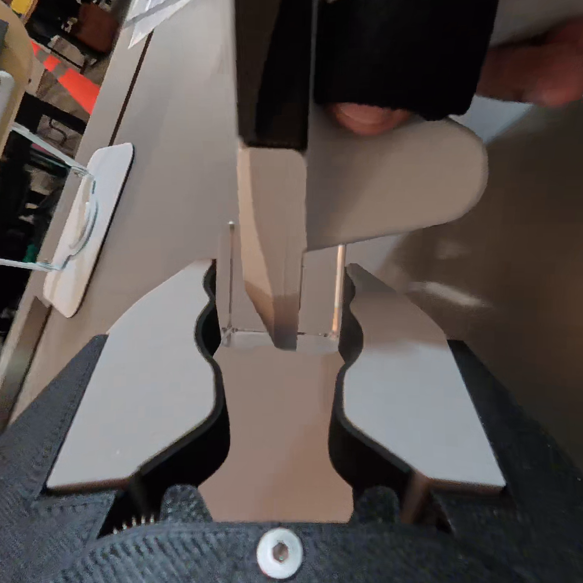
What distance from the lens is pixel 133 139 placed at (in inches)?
18.50

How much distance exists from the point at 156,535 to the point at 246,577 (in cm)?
1.3

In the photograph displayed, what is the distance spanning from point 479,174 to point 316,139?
0.04m

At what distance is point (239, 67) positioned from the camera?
0.250ft

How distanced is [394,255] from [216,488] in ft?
0.54

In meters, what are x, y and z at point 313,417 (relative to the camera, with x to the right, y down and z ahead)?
(0.011, 0.062, 0.189)

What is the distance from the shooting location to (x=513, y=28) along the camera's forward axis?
100 mm

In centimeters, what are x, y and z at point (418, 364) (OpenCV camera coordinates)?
(2.8, 1.6, 8.5)

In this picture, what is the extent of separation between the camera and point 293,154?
82 mm

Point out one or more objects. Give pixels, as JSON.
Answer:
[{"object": "clear acrylic cube", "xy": [320, 305]}]

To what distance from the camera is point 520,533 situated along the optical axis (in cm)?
5.6

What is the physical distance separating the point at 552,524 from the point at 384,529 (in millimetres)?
27

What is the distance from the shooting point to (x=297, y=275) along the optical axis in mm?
96

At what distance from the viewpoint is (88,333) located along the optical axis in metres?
0.41

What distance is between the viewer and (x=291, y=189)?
86 millimetres
